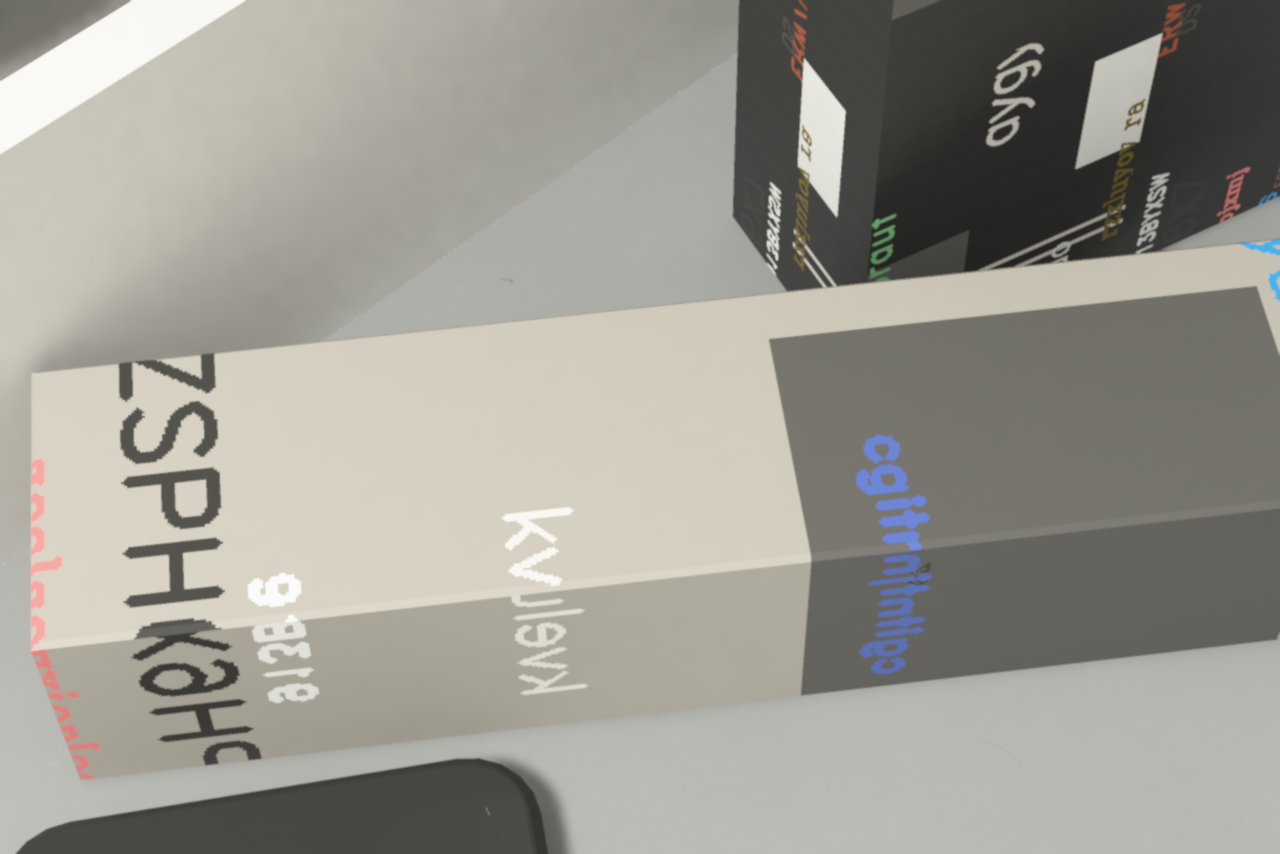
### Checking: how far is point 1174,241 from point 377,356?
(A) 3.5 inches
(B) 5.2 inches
B

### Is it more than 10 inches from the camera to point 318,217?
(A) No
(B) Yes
B

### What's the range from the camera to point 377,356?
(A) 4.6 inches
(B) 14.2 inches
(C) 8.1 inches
B

